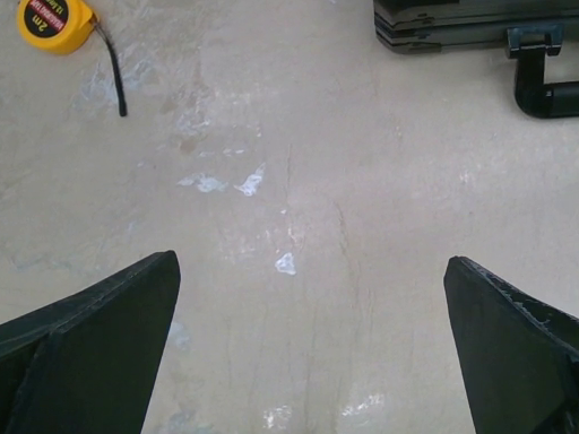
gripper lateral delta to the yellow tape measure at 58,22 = left 22 cm
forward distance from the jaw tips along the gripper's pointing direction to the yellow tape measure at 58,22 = 28 cm
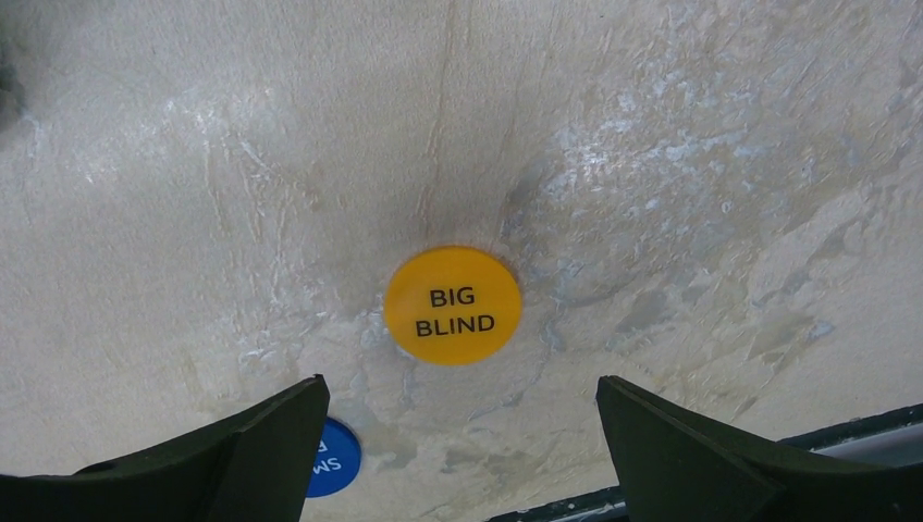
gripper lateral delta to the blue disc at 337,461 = left 5 cm
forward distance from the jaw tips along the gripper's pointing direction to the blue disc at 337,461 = 1 cm
